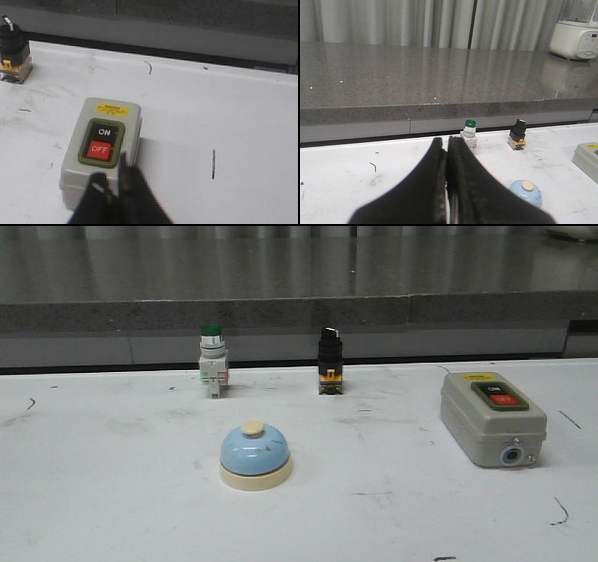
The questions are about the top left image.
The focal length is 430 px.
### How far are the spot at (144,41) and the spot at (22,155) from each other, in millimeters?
About 226 mm, straight-line.

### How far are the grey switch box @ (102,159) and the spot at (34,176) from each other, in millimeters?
About 86 mm, straight-line.

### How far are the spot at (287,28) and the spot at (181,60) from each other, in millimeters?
About 130 mm, straight-line.

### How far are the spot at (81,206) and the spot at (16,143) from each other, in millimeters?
About 362 mm, straight-line.

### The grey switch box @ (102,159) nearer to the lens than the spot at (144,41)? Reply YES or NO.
YES.

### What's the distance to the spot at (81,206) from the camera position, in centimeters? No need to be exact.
The depth is 9 cm.

